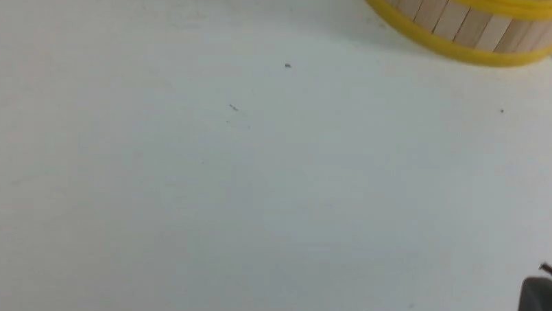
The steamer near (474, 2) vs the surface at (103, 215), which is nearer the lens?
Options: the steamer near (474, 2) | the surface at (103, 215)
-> the surface at (103, 215)
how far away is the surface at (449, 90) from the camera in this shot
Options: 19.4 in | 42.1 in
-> 19.4 in
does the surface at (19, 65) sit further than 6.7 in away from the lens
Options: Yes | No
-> Yes
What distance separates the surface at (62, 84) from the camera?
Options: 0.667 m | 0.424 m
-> 0.424 m
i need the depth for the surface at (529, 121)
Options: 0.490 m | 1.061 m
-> 0.490 m
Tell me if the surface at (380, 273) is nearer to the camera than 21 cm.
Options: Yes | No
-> No
